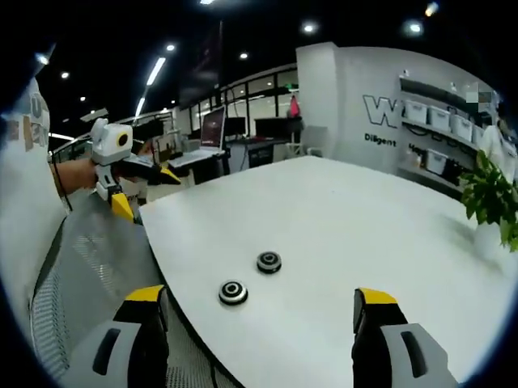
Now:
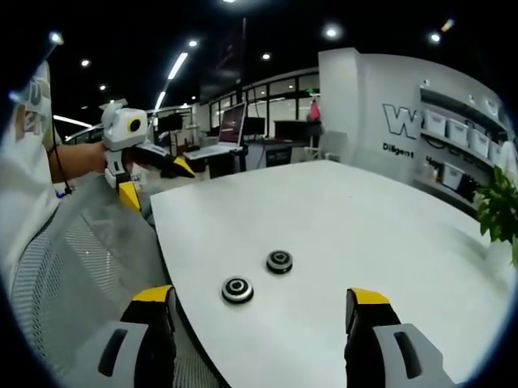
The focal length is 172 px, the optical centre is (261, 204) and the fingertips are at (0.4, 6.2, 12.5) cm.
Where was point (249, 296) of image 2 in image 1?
[244, 297]
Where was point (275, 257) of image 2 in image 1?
[264, 258]
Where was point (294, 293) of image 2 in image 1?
[286, 291]
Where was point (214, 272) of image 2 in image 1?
[209, 276]
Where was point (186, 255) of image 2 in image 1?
[180, 261]
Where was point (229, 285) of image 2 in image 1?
[225, 289]
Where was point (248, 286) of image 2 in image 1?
[243, 288]
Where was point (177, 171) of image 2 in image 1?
[164, 180]
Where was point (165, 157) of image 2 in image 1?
[152, 168]
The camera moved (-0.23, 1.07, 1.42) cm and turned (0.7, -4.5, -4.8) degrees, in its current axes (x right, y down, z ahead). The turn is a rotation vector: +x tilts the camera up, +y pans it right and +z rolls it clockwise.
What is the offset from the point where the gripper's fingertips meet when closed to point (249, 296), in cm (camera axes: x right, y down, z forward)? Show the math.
In image 1: (244, 297)
Lens distortion: too large to triangulate
Depth by eye ~ 20.8 cm
Right of the camera ~ -1.6 cm
Down from the camera ~ 12.3 cm
Offset = (right, down, depth) - fingertips = (-1.6, 12.3, 20.8) - (0.4, 6.2, 12.5) = (-2.0, 6.1, 8.3) cm
Is that point where the fingertips would close? no
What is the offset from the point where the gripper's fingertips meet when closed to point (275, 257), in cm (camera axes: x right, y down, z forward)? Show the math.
In image 1: (264, 258)
Lens distortion: small
Without the rotation = (264, 258) rotated by (-0.7, 4.5, 4.8) degrees = (273, 261)
Parallax in y = 261 - 257 = 4 px, too small to triangulate
Depth by eye ~ 26.4 cm
Right of the camera ~ 2.3 cm
Down from the camera ~ 8.4 cm
Offset = (right, down, depth) - fingertips = (2.3, 8.4, 26.4) - (0.4, 6.2, 12.5) = (1.9, 2.2, 13.9) cm
Is that point where the fingertips would close? no
